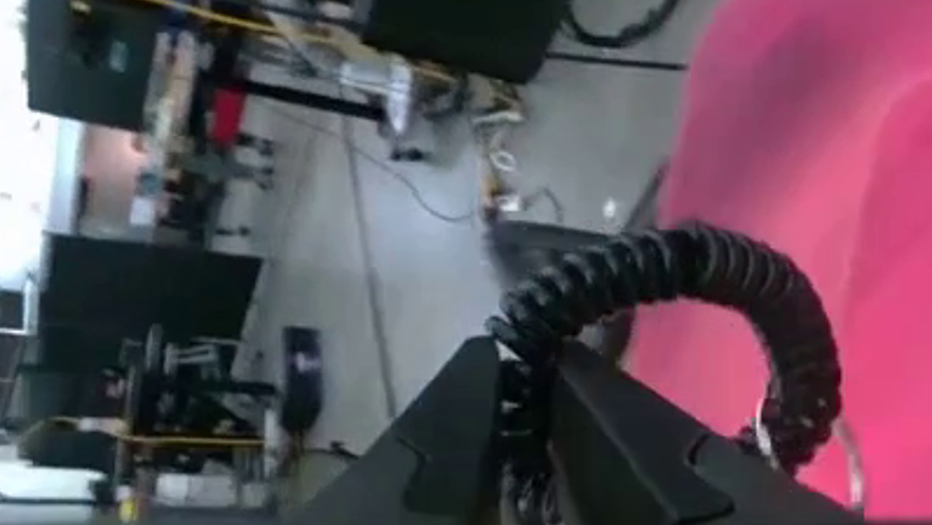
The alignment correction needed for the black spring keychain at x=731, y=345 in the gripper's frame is 77 millimetres to the right and 57 millimetres down.
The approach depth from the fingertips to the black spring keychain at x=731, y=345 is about 120 millimetres.
